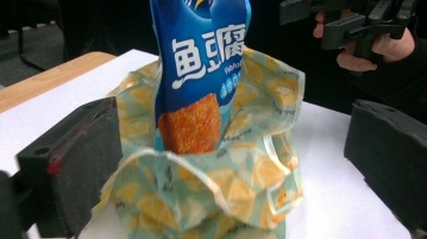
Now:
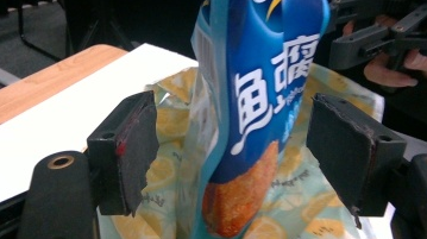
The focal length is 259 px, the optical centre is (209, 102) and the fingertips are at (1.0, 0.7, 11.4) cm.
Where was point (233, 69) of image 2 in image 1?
[170, 36]
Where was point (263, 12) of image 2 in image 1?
[192, 4]
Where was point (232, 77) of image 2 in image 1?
[168, 40]
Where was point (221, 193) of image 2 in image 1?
[172, 121]
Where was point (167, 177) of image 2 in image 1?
[143, 132]
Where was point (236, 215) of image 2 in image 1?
[188, 148]
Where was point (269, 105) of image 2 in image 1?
[202, 64]
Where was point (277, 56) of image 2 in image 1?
[207, 33]
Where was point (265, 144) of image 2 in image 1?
[203, 92]
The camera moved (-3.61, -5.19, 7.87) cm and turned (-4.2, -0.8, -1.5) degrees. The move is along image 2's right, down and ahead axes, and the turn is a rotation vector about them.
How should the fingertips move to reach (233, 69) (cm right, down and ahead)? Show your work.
Match in image 1: (170, 36)
Lens distortion: small
With the camera's turn undone = (170, 36) rotated by (4.2, 0.8, 1.5) degrees = (175, 15)
Shift in x = 175 - 233 = -58 px
Pixels from centre = 175 - 209 = -34 px
Depth = (focal length · move right - pixels from centre · move ahead) / shift = (259 · (-3.61) - (-34) · 7.87) / (-58) = (-934.99 - (-267.58)) / (-58) = -667.41 / (-58) = 11.5 cm
Right of the camera = (x - centre x) · depth / focal length = (233 - 209) · 11.5 / 259 = 1.1 cm
Down from the camera = (y - centre y) · depth / focal length = (69 - 102) · 11.5 / 259 = -1.5 cm
Offset = (right, down, depth) - fingertips = (1.1, -1.5, 11.5) - (1.0, 0.7, 11.4) = (0.1, -2.2, 0.1) cm
Is that point where the fingertips would close? no
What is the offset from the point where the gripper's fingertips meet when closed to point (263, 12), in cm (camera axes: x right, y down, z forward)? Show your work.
Match in image 1: (192, 4)
Lens distortion: small
With the camera's turn undone = (192, 4) rotated by (4.2, 0.8, 1.5) degrees = (198, -19)
Shift in x = 198 - 263 = -65 px
Pixels from centre = 198 - 209 = -11 px
Depth = (focal length · move right - pixels from centre · move ahead) / shift = (259 · (-3.61) - (-11) · 7.87) / (-65) = (-934.99 - (-86.57)) / (-65) = -848.42 / (-65) = 13.1 cm
Right of the camera = (x - centre x) · depth / focal length = (263 - 209) · 13.1 / 259 = 2.7 cm
Down from the camera = (y - centre y) · depth / focal length = (12 - 102) · 13.1 / 259 = -4.6 cm
Offset = (right, down, depth) - fingertips = (2.7, -4.6, 13.1) - (1.0, 0.7, 11.4) = (1.7, -5.3, 1.7) cm
Is that point where the fingertips would close? no
